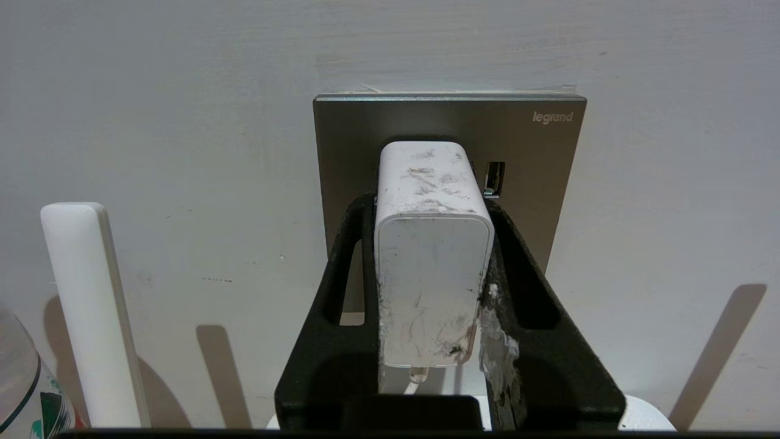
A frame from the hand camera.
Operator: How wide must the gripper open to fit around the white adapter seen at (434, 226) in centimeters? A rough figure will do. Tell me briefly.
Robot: It measures about 3 centimeters.
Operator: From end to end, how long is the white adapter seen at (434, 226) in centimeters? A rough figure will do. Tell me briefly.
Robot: I make the white adapter seen at (434, 226) about 7 centimeters.
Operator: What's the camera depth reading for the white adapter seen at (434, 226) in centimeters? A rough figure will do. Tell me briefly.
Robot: The camera is 10 centimeters from the white adapter seen at (434, 226).
